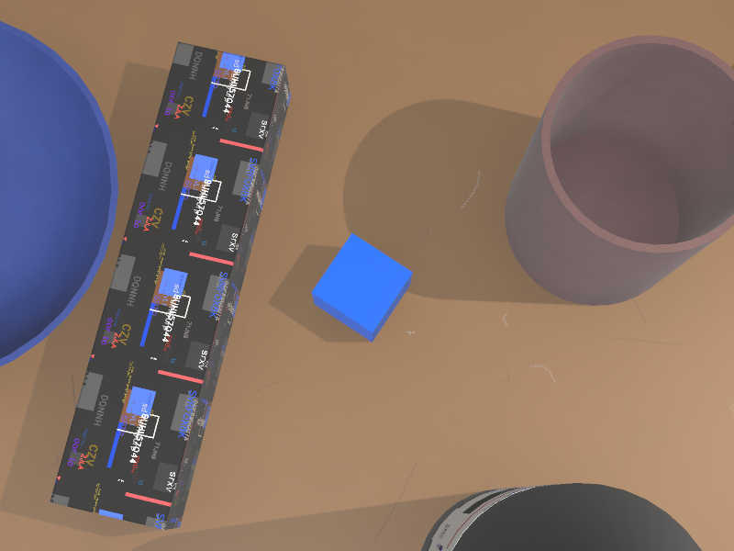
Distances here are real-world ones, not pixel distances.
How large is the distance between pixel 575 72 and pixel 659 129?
0.093m

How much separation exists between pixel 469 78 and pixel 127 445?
0.741 feet

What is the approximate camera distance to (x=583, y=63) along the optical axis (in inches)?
16.63

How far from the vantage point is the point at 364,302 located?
0.490m

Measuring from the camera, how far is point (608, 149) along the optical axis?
53.1cm

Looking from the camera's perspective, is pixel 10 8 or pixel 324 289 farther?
pixel 10 8

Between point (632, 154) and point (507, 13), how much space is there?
0.290ft

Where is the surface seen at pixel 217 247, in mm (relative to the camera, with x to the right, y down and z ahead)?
(-62, -12, 485)

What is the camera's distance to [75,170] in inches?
20.40

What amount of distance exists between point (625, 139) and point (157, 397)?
0.236 m

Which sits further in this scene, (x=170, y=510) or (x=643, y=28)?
(x=643, y=28)

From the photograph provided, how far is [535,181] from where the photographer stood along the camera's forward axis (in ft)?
1.439

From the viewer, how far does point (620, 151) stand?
20.88 inches

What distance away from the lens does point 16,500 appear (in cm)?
50.6

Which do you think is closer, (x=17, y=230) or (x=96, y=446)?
(x=96, y=446)

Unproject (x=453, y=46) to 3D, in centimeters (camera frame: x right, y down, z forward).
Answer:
(4.0, -10.6, 54.4)

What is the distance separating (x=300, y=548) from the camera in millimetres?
502
